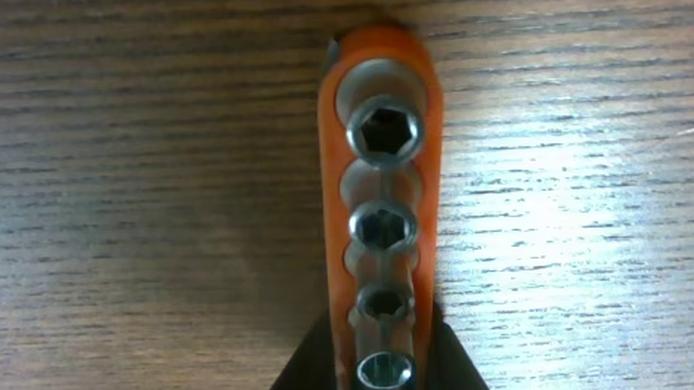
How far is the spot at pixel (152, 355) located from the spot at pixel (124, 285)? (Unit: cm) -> 1.9 centimetres
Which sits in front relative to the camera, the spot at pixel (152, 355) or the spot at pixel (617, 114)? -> the spot at pixel (617, 114)
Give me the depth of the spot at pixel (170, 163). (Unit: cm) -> 7.8 centimetres
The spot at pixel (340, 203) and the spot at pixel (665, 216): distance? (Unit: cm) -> 5.8 centimetres
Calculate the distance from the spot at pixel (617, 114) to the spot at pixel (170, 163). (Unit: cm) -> 7.1 centimetres
